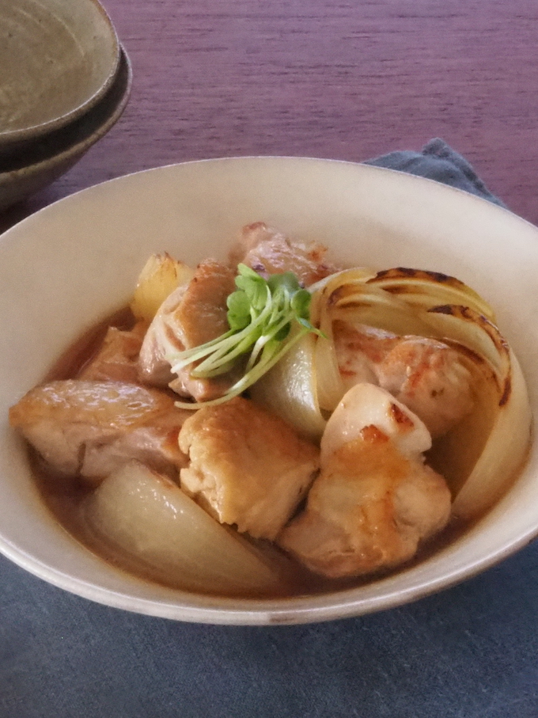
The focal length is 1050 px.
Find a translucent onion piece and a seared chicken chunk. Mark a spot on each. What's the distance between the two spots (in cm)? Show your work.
Translucent onion piece: pixel (173, 536), depth ≈ 29.4 cm
Seared chicken chunk: pixel (369, 491), depth ≈ 29.5 cm
Offset across the image ≈ 5.6 cm
Depth offset = 29.5 - 29.4 = 0.1 cm
Distance = sqrt(offset across the image^2 + depth offset^2) = sqrt(5.6^2 + 0.1^2) = 5.6 cm
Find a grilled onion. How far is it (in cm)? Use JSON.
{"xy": [431, 317], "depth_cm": 33.6}
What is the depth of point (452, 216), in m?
0.369
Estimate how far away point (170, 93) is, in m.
0.494
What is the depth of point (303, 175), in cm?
38.6
